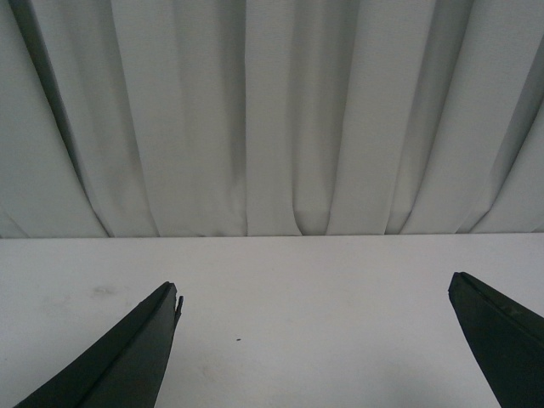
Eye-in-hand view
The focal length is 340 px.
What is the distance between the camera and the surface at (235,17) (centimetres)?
35.1 cm.
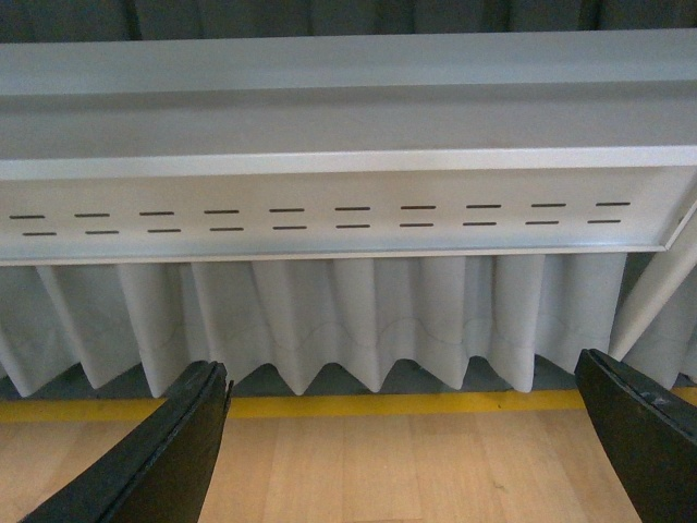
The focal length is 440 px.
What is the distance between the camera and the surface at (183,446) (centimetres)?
7.8 cm.
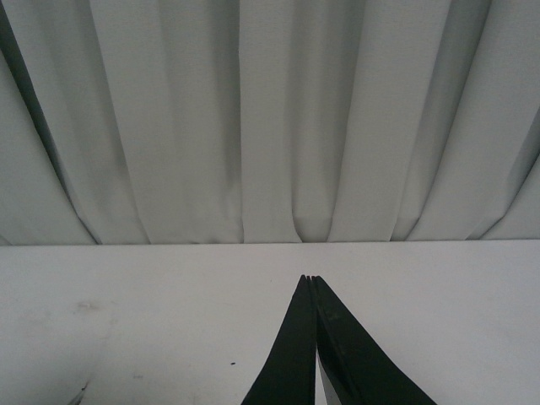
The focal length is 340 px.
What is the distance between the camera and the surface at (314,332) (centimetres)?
7.3 cm.
